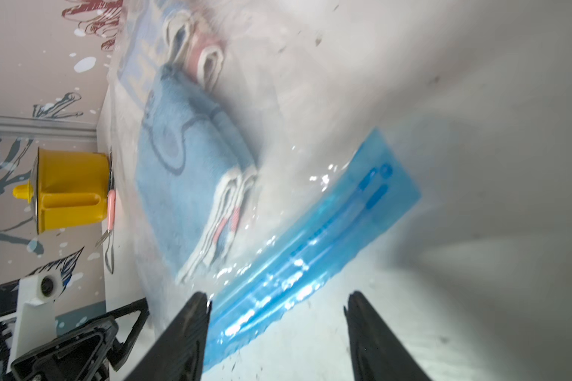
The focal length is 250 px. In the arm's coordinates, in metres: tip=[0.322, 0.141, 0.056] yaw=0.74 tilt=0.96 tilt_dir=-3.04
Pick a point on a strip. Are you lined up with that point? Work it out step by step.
Strip: at (328, 220)
Where the gripper would land if it went straight down: (348, 274)
Offset right in the image ≈ -0.010 m
Offset up in the image ≈ 0.025 m
Image right, in the arm's axes = (cos(yaw), sin(yaw)) = (cos(0.74), sin(0.74)) = (0.738, 0.674)
Image up, in the arm's axes = (-sin(yaw), cos(yaw)) = (-0.674, 0.738)
Move = offset right × image right + offset up × image up = -0.010 × (0.738, 0.674) + 0.025 × (-0.674, 0.738) = (-0.024, 0.012) m
Goal = tip + move = (0.322, 0.141) + (-0.024, 0.012) = (0.298, 0.153) m
Length of the move = √((-0.024)² + 0.012²) = 0.027 m
Lined up (within 0.02 m)? 0.027 ≥ 0.02, so no
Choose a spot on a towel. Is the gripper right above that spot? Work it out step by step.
Towel: at (184, 181)
Where the gripper would land if it went straight down: (348, 274)
Offset right in the image ≈ -0.121 m
Offset up in the image ≈ 0.041 m
Image right, in the arm's axes = (cos(yaw), sin(yaw)) = (cos(0.74), sin(0.74)) = (0.738, 0.674)
Image up, in the arm's axes = (-sin(yaw), cos(yaw)) = (-0.674, 0.738)
Move = offset right × image right + offset up × image up = -0.121 × (0.738, 0.674) + 0.041 × (-0.674, 0.738) = (-0.117, -0.051) m
Goal = tip + move = (0.322, 0.141) + (-0.117, -0.051) = (0.205, 0.090) m
Length of the move = √((-0.117)² + (-0.051)²) = 0.128 m
Lined up (within 0.02 m)? 0.128 ≥ 0.02, so no
